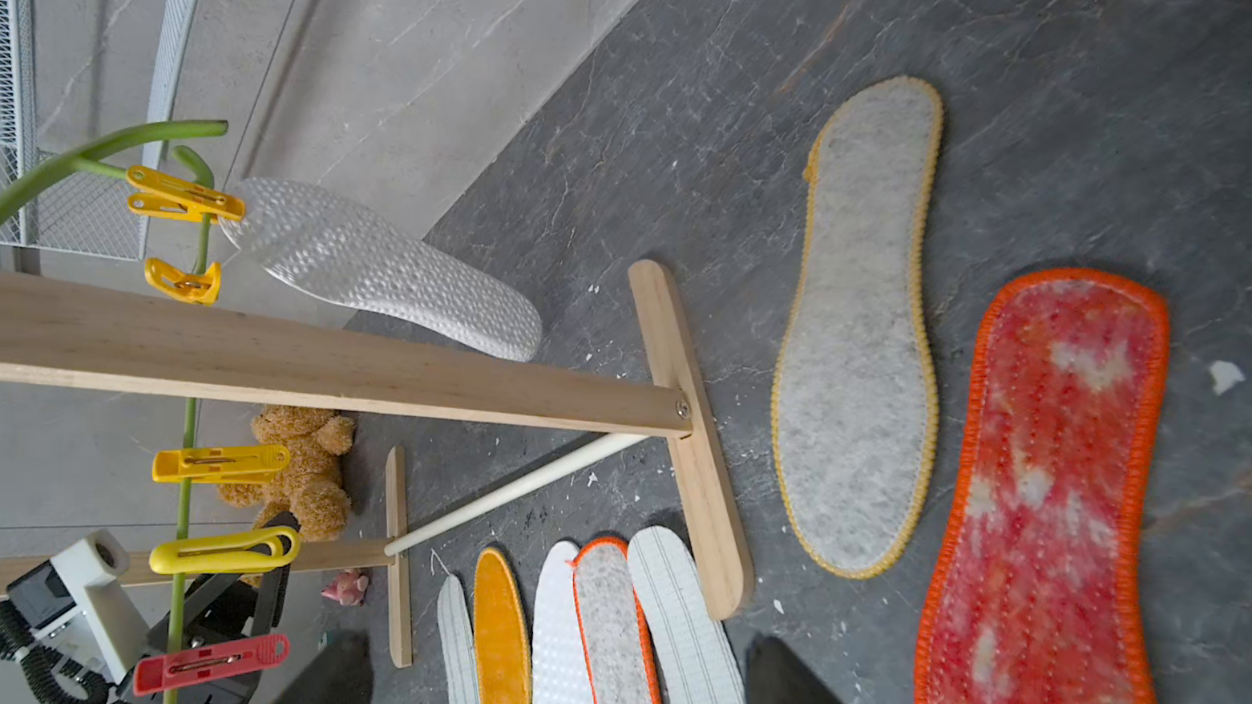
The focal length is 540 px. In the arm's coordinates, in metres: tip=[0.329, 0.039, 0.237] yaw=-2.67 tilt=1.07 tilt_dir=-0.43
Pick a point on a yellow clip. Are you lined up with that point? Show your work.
Yellow clip: pixel (199, 556)
Going straight down, the gripper lands at: (942, 586)
Gap right in the image ~ -0.224 m
Gap up in the image ~ 0.008 m
Image right, in the arm's axes = (cos(yaw), sin(yaw)) = (cos(-2.67), sin(-2.67)) = (-0.891, -0.454)
Image up, in the arm's axes = (-sin(yaw), cos(yaw)) = (0.454, -0.891)
Move = gap right * image right + gap up * image up = -0.224 * (-0.891, -0.454) + 0.008 * (0.454, -0.891) = (0.203, 0.095) m
Goal = tip + move = (0.329, 0.039) + (0.203, 0.095) = (0.532, 0.134) m
Length of the move = sqrt(0.203**2 + 0.095**2) = 0.224 m
Lined up (within 0.02 m)? 0.224 >= 0.02, so no
